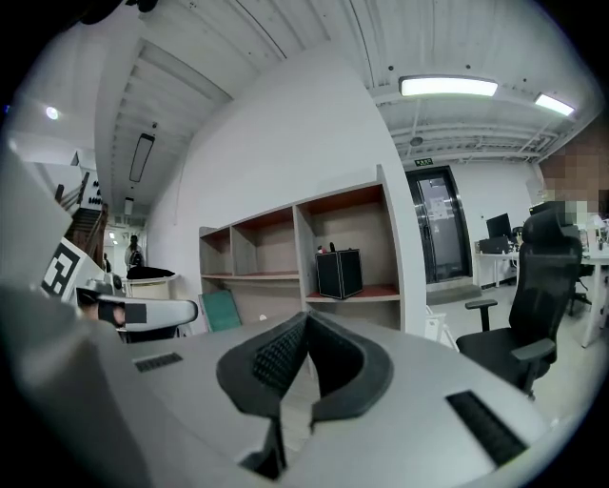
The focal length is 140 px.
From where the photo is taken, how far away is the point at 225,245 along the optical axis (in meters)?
0.76

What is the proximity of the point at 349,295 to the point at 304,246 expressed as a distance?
0.621 ft

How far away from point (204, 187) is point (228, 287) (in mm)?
828

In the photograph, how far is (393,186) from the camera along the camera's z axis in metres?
0.41

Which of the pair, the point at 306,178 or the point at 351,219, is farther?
the point at 306,178

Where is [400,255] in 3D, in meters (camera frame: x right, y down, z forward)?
(0.204, 0.031, 0.287)

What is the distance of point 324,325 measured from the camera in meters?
0.09

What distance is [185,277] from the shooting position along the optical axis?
1.05 m

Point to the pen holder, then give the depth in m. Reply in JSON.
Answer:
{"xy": [340, 274], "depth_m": 0.325}

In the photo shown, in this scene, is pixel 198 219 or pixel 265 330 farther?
pixel 198 219

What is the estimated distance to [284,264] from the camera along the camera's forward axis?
1.877 ft

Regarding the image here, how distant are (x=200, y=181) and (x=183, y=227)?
47.3 cm

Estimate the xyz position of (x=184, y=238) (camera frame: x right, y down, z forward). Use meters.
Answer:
(-1.146, -0.030, 1.085)

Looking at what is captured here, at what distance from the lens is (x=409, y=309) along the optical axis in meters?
0.36

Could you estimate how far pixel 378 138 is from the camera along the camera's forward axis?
17.24 inches

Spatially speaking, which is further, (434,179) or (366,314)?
(434,179)

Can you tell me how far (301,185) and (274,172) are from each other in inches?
6.93

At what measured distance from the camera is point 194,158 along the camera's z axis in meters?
1.18
